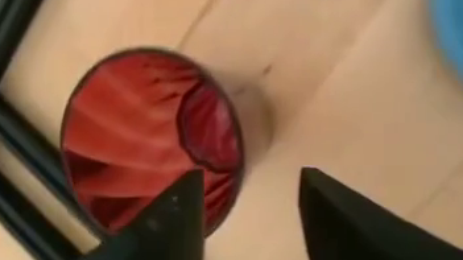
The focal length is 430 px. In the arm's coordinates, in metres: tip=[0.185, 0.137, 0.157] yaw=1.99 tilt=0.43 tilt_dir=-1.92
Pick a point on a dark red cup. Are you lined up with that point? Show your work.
Dark red cup: pixel (186, 131)
Where the gripper would land: (320, 127)
Gap right in the image ~ -0.090 m
Gap up in the image ~ -0.005 m
Image right, in the arm's axes = (cos(yaw), sin(yaw)) = (cos(1.99), sin(1.99)) = (-0.407, 0.913)
Image up, in the arm's axes = (-sin(yaw), cos(yaw)) = (-0.913, -0.407)
Move = gap right * image right + gap up * image up = -0.090 * (-0.407, 0.913) + (-0.005) * (-0.913, -0.407) = (0.041, -0.080) m
Goal = tip + move = (0.185, 0.137) + (0.041, -0.080) = (0.226, 0.057) m
Distance to move = sqrt(0.041**2 + (-0.080)**2) = 0.090 m
Lined up (within 0.02 m)? 0.090 >= 0.02, so no
